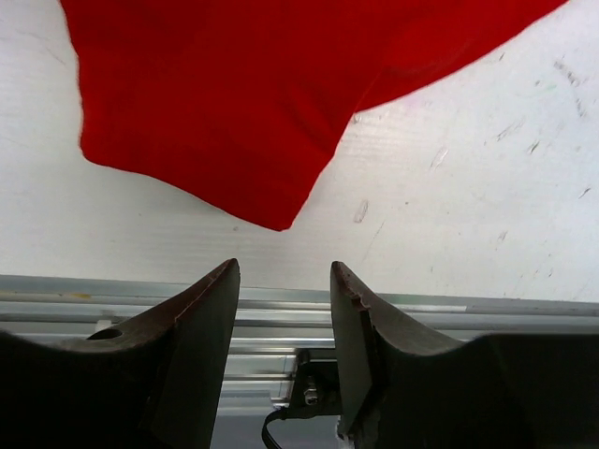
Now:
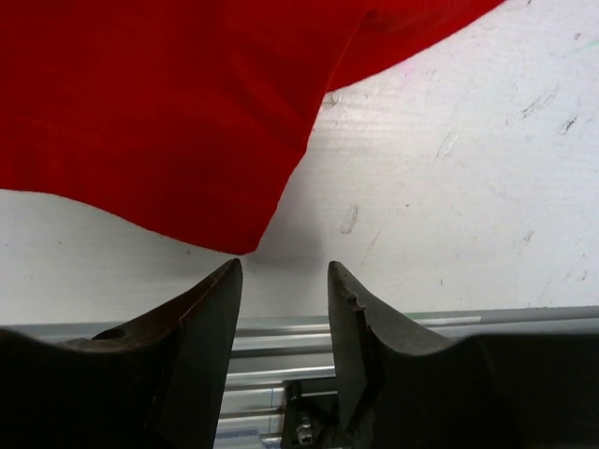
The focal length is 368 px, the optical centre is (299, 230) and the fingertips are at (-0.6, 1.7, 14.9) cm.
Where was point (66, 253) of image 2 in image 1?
[143, 223]
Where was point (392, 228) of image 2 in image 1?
[394, 221]
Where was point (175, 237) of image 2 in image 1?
[229, 215]
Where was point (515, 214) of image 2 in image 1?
[492, 216]
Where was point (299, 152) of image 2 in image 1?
[328, 156]
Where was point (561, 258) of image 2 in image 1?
[530, 256]
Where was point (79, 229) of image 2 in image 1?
[157, 204]
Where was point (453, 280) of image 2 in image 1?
[441, 268]
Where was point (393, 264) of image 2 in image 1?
[393, 250]
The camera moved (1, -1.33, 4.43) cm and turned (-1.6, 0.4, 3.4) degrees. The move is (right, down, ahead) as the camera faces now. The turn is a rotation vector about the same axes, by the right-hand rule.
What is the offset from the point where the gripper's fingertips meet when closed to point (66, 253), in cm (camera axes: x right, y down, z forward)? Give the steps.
In image 1: (143, 223)
Lens distortion: small
Without the rotation = (143, 223) rotated by (1.6, -0.4, -3.4) degrees = (139, 222)
Disparity in x = 139 - 66 = 73 px
Pixels from centre = 139 - 299 = -160 px
Depth = (focal length * move right - pixels from centre * move ahead) / disparity = (368 * 1 - (-160) * 4.43) / 73 = (368 - (-708.8)) / 73 = 1076.8 / 73 = 14.8 cm
Right of the camera = (x - centre x) * depth / focal length = (66 - 299) * 14.8 / 368 = -9.4 cm
Down from the camera = (y - centre y) * depth / focal length = (253 - 230) * 14.8 / 368 = 0.9 cm
From the fingertips = (right, down, depth) - fingertips = (-9.4, 0.9, 14.8) - (-0.6, 1.7, 14.9) = (-8.8, -0.8, -0.1) cm
Would closing now pinch that exact spot? no
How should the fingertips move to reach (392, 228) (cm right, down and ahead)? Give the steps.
In image 1: (394, 221)
Lens distortion: small
Without the rotation = (394, 221) rotated by (1.6, -0.4, -3.4) degrees = (390, 205)
Disparity in y = 205 - 228 = -23 px
Pixels from centre = 205 - 230 = -25 px
Depth = (focal length * move down - pixels from centre * move ahead) / disparity = (368 * (-1.33) - (-25) * 4.43) / (-23) = (-489.44 - (-110.75)) / (-23) = -378.69 / (-23) = 16.5 cm
Right of the camera = (x - centre x) * depth / focal length = (392 - 299) * 16.5 / 368 = 4.2 cm
Down from the camera = (y - centre y) * depth / focal length = (228 - 230) * 16.5 / 368 = -0.1 cm
From the fingertips = (right, down, depth) - fingertips = (4.2, -0.1, 16.5) - (-0.6, 1.7, 14.9) = (4.8, -1.8, 1.6) cm
Would closing now pinch that exact spot? no
